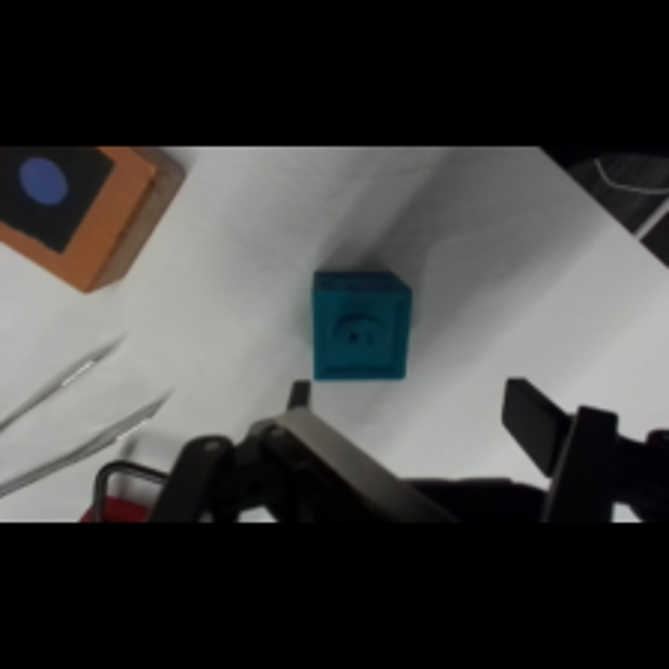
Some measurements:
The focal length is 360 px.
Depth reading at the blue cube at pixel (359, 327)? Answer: ~20.8cm.
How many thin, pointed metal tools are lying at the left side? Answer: There are two thin, pointed metal tools.
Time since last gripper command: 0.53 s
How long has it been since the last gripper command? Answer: It has been 0.53 s since the last gripper command.
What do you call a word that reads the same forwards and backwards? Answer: A palindrome
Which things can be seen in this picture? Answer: A teal block, an orange block with a dark face and a blue oval, two pointed metal tools, part of something red, and a black gripper on a white surface.
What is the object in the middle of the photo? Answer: A teal toy block
